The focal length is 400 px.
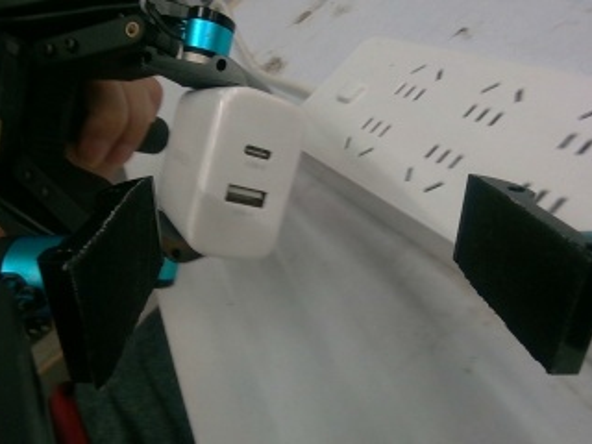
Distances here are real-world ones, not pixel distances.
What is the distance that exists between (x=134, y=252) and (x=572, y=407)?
0.14 meters

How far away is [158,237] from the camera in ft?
0.39

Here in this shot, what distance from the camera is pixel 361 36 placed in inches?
12.19

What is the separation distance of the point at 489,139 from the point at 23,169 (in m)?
0.18

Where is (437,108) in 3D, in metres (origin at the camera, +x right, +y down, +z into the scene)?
(0.066, -0.053, 0.191)

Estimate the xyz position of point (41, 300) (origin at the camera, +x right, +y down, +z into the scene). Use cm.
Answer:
(-4.9, 1.5, 7.5)

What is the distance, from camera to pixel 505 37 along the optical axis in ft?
0.77

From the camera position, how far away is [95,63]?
0.460 feet

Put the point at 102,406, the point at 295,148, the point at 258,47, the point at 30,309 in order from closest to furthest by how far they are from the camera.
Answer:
the point at 30,309 → the point at 295,148 → the point at 102,406 → the point at 258,47

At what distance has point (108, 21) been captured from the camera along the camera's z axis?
0.14m

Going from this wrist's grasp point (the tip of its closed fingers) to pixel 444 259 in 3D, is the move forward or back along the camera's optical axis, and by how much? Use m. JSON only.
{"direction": "forward", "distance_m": 0.064}

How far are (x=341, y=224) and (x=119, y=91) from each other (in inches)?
5.11

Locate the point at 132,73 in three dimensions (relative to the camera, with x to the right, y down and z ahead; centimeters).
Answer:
(-6.0, -5.5, 14.5)

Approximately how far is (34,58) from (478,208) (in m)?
0.16

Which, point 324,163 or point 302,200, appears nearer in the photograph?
point 324,163

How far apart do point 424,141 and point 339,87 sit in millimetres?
75

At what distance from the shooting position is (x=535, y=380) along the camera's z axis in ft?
0.47

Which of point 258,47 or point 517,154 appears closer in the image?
point 517,154

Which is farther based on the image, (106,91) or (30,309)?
(106,91)

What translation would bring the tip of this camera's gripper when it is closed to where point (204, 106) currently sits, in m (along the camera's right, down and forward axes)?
(-0.031, -0.041, 0.008)

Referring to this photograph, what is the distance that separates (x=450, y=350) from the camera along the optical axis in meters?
0.16

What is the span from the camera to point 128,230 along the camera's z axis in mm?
90

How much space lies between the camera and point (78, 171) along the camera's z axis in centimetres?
15.8

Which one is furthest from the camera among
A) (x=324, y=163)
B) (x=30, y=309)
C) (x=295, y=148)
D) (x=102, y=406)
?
(x=102, y=406)

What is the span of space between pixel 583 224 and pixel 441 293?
0.06 metres

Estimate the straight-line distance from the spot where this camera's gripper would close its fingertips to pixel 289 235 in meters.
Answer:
0.12

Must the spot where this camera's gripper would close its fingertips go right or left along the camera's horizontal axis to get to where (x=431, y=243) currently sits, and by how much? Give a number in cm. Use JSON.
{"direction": "right", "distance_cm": 5.4}
